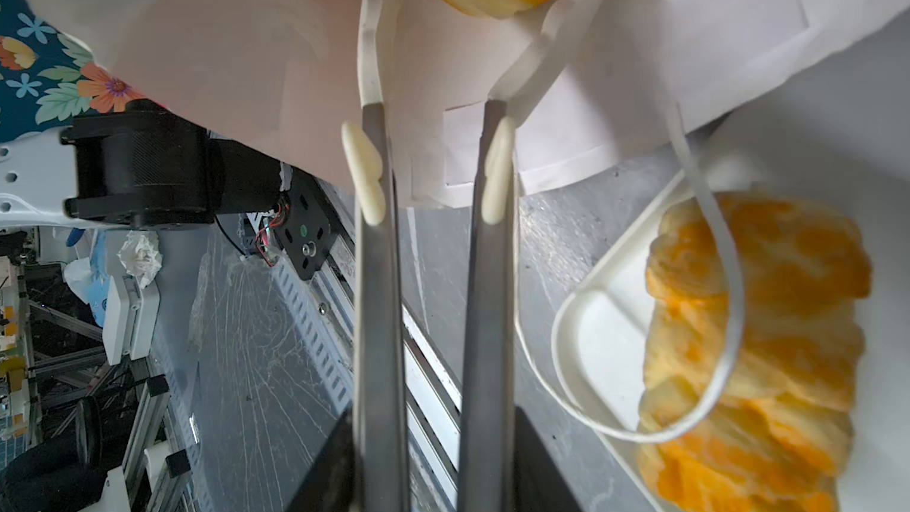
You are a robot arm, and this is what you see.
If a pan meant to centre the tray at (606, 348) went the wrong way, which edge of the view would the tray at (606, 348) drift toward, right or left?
right
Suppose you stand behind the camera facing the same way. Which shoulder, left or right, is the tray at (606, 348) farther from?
left
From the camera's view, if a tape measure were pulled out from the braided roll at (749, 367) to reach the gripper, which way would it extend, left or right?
left
